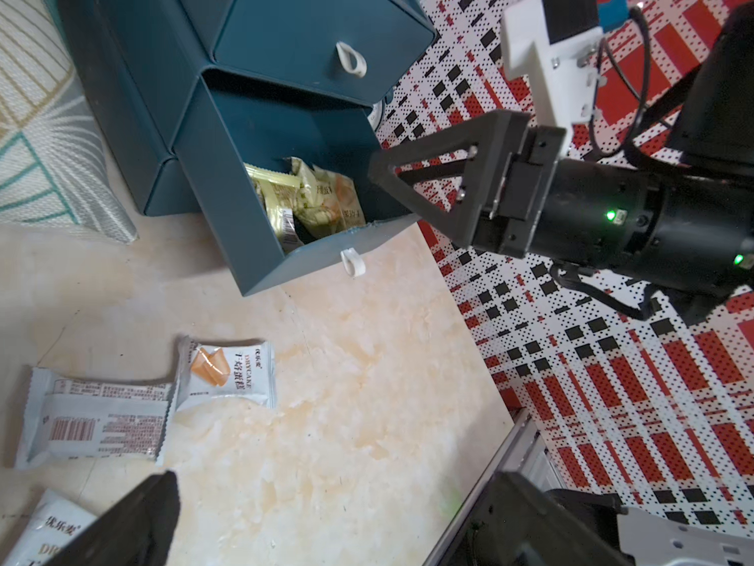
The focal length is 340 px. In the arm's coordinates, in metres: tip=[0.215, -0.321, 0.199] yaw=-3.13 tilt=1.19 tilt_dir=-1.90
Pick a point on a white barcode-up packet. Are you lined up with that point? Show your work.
White barcode-up packet: pixel (87, 418)
Going straight down, the gripper lands at: (146, 522)
Gap right in the picture ≈ -0.052 m
Gap up in the picture ≈ 0.049 m
Picture right, in the arm's axes = (cos(yaw), sin(yaw)) = (cos(-3.13), sin(-3.13)) = (-1.000, -0.012)
Picture up, in the arm's axes = (-sin(yaw), cos(yaw)) = (0.012, -1.000)
Move = gap right * picture right + gap up * picture up = -0.052 * (-1.000, -0.012) + 0.049 * (0.012, -1.000) = (0.053, -0.048) m
Target = tip + move = (0.215, -0.321) + (0.053, -0.048) = (0.268, -0.369) m
Distance to move = sqrt(0.053^2 + (-0.048)^2) = 0.072 m
Lined up (within 0.02 m)? 0.072 >= 0.02, so no
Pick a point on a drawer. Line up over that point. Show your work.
Drawer: pixel (254, 122)
Going straight down, the gripper lands at: (146, 522)
Gap right in the picture ≈ -0.014 m (measured in the arm's xy plane; from this camera angle, the point appears right of the landing spot)
Gap up in the picture ≈ 0.287 m
Picture right, in the arm's axes = (cos(yaw), sin(yaw)) = (cos(-3.13), sin(-3.13)) = (-1.000, -0.012)
Picture up, in the arm's axes = (-sin(yaw), cos(yaw)) = (0.012, -1.000)
Move = gap right * picture right + gap up * picture up = -0.014 * (-1.000, -0.012) + 0.287 * (0.012, -1.000) = (0.017, -0.287) m
Target = tip + move = (0.215, -0.321) + (0.017, -0.287) = (0.232, -0.608) m
Distance to move = sqrt(0.017^2 + (-0.287)^2) = 0.288 m
Already lined up (within 0.02 m)? 0.288 >= 0.02, so no
